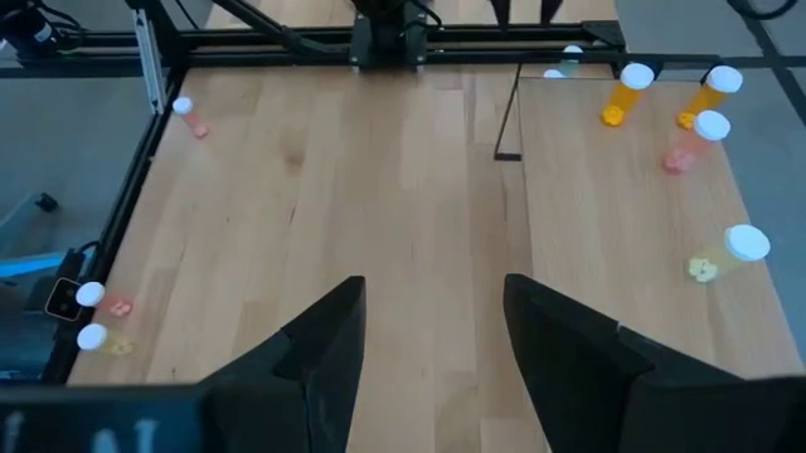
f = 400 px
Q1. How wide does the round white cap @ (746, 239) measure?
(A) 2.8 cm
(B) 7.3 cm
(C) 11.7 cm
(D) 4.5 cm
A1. (A) 2.8 cm

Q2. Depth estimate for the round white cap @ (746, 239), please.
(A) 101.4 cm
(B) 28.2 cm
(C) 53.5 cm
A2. (B) 28.2 cm

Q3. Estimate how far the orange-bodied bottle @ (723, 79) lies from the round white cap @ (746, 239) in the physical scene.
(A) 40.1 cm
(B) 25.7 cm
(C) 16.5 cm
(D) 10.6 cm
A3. (C) 16.5 cm

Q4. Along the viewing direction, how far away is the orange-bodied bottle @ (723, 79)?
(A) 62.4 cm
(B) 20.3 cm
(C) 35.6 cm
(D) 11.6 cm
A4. (C) 35.6 cm

